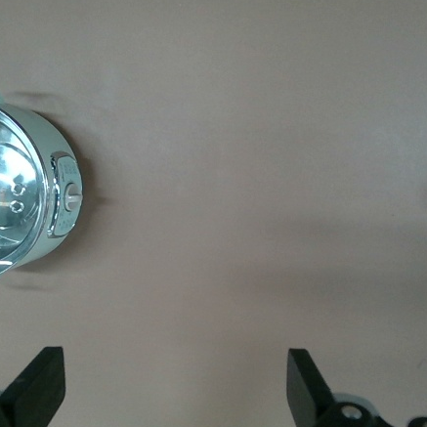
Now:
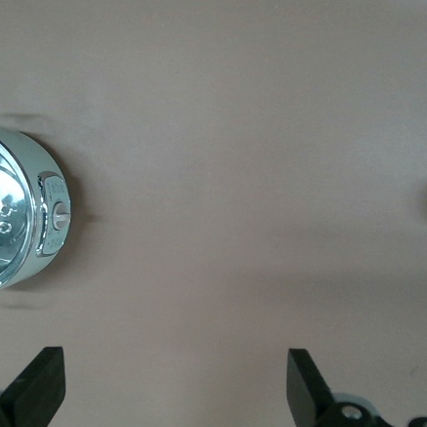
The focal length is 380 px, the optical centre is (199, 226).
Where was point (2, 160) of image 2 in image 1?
[14, 139]
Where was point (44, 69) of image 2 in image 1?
[58, 48]
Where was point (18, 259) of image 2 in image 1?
[29, 239]
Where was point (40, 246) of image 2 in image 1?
[51, 227]
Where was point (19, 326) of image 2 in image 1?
[27, 307]
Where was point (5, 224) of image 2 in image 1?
[17, 203]
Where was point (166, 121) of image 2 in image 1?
[181, 104]
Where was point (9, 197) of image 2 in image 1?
[20, 177]
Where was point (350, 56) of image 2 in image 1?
[371, 42]
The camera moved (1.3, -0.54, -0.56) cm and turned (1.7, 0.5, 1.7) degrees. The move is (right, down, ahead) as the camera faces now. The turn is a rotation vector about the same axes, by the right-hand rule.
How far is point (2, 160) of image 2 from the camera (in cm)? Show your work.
In image 1: (14, 139)
Lens distortion: small
Without the rotation = (14, 139) rotated by (-1.7, -0.5, -1.7) degrees = (9, 156)
Disparity in x = 9 - 2 = 7 px, too small to triangulate
Depth ≈ 50.7 cm
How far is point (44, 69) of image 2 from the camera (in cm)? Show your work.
In image 1: (58, 48)
Lens distortion: small
Without the rotation = (58, 48) rotated by (-1.7, -0.5, -1.7) degrees = (51, 65)
Disparity in x = 51 - 44 = 7 px, too small to triangulate
Depth ≈ 59.9 cm
